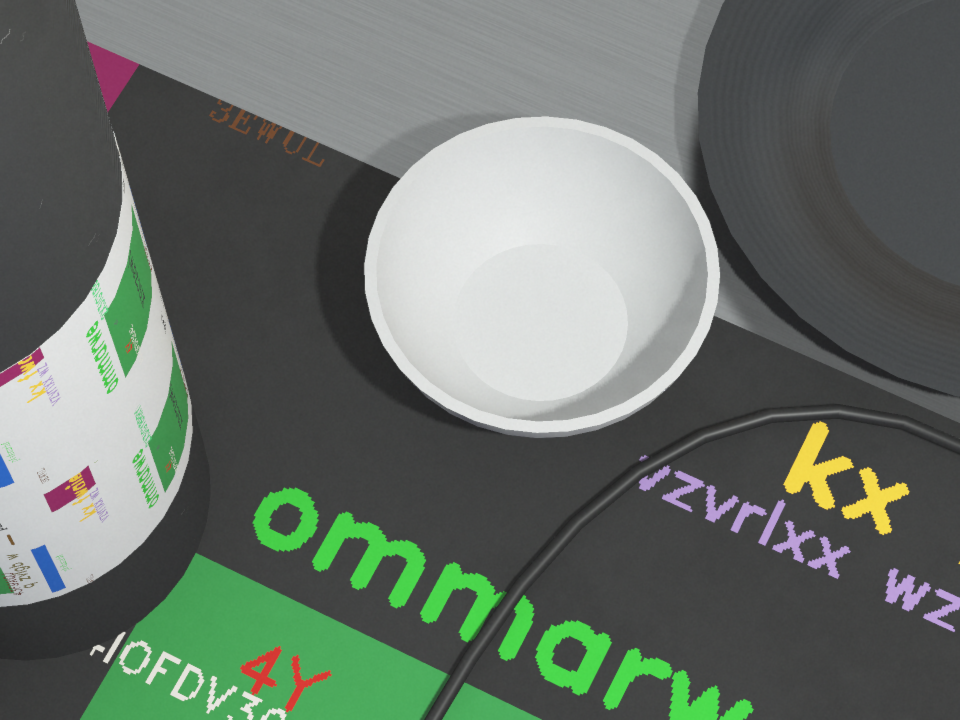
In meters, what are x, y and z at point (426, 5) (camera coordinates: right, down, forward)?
(-0.015, -0.100, 0.678)

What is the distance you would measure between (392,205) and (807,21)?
0.134 meters

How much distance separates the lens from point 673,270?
62.1 centimetres

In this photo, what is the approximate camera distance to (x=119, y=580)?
571 mm

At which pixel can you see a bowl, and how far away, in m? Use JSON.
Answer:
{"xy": [542, 276], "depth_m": 0.635}

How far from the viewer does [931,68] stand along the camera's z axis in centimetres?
66.1

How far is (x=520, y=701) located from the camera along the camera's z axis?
590 millimetres

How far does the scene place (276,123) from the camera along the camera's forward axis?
662 millimetres

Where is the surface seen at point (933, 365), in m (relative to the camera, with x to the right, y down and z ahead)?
(0.115, 0.001, 0.611)

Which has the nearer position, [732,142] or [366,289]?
[366,289]

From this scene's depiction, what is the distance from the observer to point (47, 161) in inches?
16.55

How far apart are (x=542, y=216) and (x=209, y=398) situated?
0.100 m

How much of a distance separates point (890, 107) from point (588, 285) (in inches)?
3.91

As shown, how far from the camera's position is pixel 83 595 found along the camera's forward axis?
0.566 metres

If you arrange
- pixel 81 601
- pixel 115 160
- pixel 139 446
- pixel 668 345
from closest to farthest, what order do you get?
pixel 115 160 < pixel 139 446 < pixel 81 601 < pixel 668 345

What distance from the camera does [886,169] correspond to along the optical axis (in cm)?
64.7

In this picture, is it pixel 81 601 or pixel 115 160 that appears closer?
pixel 115 160

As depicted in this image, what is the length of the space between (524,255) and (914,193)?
106 mm
